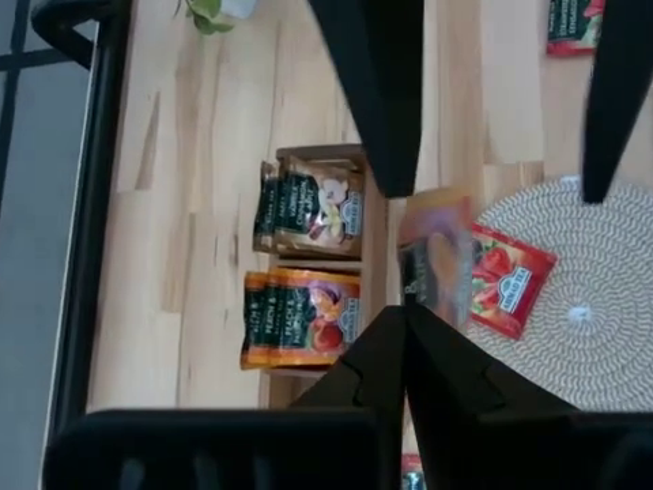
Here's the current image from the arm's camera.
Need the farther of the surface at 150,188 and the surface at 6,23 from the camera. The surface at 6,23
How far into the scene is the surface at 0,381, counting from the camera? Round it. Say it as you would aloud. One hundred sixty-one centimetres
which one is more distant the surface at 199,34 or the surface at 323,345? The surface at 199,34
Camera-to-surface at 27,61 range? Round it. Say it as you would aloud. One hundred eighty-two centimetres
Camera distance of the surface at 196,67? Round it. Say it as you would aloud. Forty-five centimetres
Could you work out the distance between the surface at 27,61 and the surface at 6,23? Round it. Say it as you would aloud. Twenty-three centimetres
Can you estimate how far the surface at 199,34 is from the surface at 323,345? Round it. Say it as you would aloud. Thirty-four centimetres
